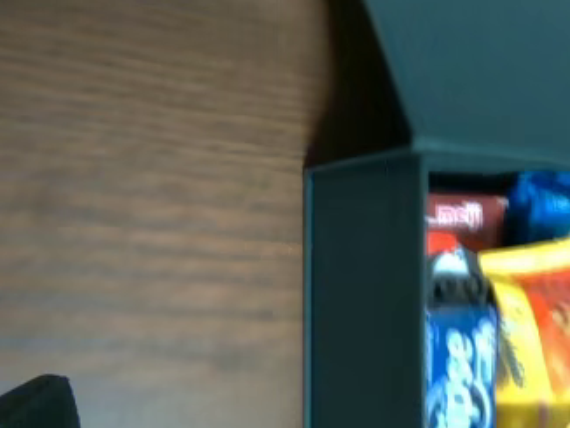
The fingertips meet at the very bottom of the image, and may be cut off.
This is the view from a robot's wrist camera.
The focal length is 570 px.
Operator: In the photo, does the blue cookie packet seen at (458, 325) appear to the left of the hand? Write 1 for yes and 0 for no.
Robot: 0
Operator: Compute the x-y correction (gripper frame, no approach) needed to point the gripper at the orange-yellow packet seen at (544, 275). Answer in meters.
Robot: Right by 0.086m and down by 0.054m
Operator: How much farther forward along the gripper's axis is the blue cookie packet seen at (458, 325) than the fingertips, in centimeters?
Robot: About 10.0cm
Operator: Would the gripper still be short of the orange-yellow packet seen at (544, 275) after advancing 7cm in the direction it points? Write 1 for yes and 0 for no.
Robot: 1
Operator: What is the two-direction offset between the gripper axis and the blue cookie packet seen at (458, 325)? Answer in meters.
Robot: Right by 0.047m and down by 0.061m
